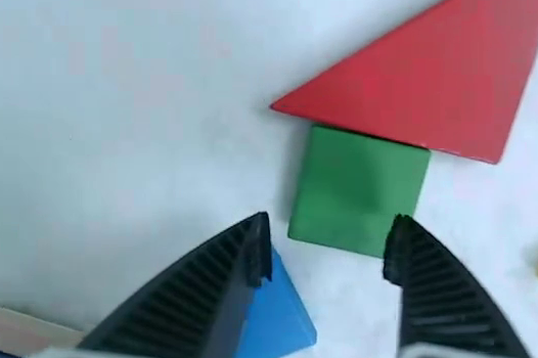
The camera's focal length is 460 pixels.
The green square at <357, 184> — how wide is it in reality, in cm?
About 3.8cm.
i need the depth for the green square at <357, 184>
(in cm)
Its depth is about 14.9cm.
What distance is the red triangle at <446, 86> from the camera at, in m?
Somewhere near 0.142m.
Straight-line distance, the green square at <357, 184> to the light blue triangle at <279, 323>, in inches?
Just about 2.1in.
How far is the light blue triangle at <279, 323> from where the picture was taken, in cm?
Estimated at 15.6cm.
